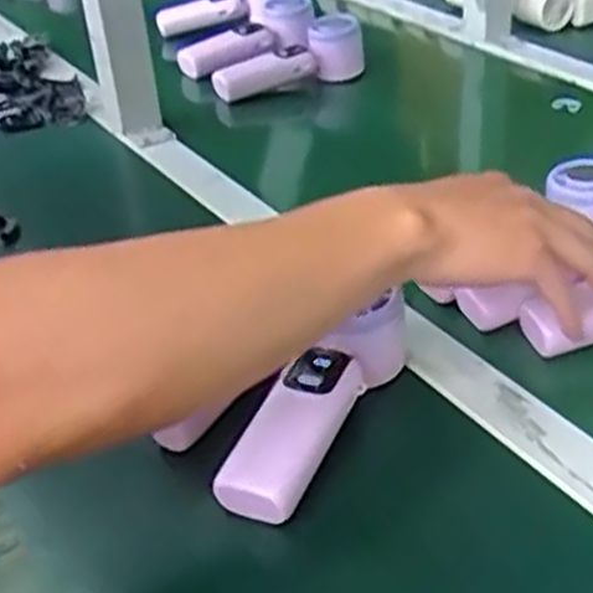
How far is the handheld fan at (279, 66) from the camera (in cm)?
96.5
